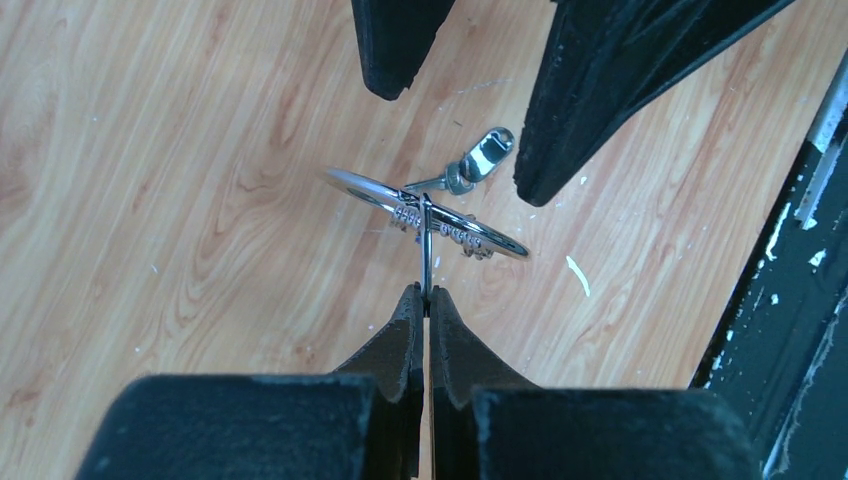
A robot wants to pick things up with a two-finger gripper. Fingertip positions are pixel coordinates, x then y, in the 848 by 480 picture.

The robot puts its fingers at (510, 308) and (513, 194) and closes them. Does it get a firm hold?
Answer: No

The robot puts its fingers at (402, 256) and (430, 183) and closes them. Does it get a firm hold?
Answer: Yes

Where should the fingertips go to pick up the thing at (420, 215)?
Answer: [[406, 257], [437, 187]]

